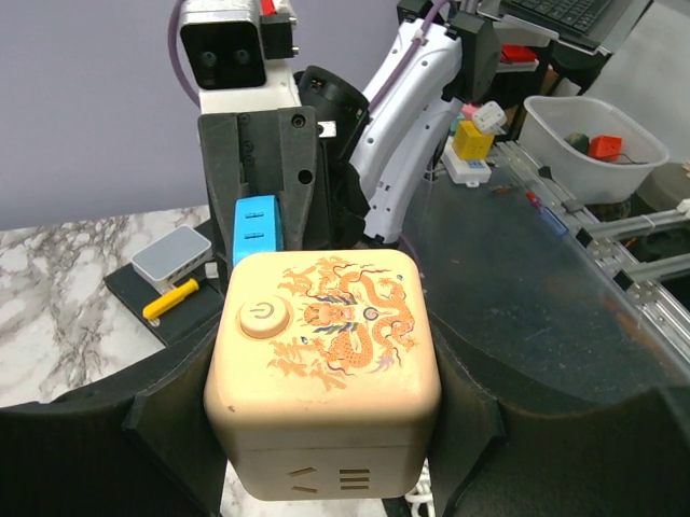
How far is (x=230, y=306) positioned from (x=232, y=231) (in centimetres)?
9.6

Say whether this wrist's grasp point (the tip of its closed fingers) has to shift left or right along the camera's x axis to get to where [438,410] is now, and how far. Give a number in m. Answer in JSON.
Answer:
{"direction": "right", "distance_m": 0.029}

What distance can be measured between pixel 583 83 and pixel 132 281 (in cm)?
233.5

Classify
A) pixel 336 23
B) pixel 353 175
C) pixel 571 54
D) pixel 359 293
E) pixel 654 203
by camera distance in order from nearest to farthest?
pixel 359 293
pixel 353 175
pixel 336 23
pixel 654 203
pixel 571 54

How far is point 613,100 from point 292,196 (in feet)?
9.01

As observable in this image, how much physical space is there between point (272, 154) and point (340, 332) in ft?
0.51

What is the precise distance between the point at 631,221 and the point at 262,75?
86.5 cm

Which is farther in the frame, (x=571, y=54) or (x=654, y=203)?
(x=571, y=54)

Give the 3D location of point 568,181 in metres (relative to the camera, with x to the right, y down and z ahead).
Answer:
(0.537, -0.201, 1.024)

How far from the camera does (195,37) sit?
8.59 inches

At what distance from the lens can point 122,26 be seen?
0.56 meters

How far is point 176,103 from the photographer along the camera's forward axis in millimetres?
667

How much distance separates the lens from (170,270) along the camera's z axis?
612 millimetres

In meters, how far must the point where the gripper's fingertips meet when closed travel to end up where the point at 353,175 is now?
0.24

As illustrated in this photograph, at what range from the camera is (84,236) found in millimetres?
700

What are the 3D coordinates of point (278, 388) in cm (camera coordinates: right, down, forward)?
(-1.6, 2.9, 9.7)

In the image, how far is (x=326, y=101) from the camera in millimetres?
310

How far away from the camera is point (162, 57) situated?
61.0 centimetres

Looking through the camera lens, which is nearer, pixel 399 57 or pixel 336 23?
pixel 399 57

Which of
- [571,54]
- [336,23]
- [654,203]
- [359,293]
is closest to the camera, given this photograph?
[359,293]

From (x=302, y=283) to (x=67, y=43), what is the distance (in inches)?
25.41

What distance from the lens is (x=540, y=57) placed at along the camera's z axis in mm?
1373

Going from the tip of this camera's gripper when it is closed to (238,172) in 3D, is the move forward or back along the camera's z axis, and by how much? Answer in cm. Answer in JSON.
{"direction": "forward", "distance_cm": 7.1}

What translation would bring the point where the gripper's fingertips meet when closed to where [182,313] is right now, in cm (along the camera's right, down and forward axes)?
(-22.7, 5.2, 44.5)

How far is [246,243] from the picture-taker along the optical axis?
6.45 inches

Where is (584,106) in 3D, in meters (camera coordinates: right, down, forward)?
(0.688, -0.459, 1.219)

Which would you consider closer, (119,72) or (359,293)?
(359,293)
